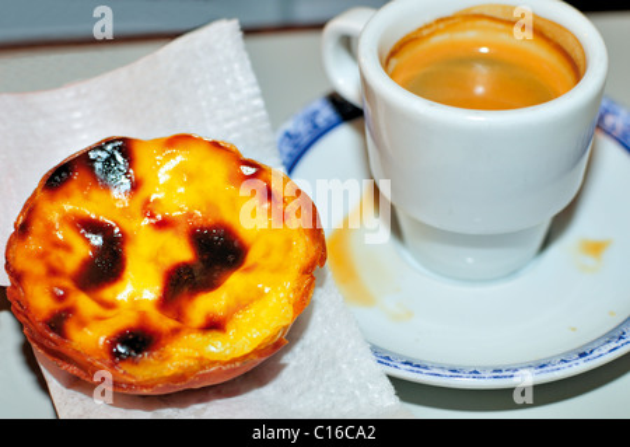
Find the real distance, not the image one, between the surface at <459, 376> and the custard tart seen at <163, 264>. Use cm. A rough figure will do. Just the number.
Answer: 7
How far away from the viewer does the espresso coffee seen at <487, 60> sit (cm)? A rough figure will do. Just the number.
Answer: 33
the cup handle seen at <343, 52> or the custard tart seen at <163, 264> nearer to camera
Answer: custard tart
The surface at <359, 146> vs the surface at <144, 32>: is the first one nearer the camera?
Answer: Yes.
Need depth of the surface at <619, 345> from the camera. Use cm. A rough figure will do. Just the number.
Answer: 28
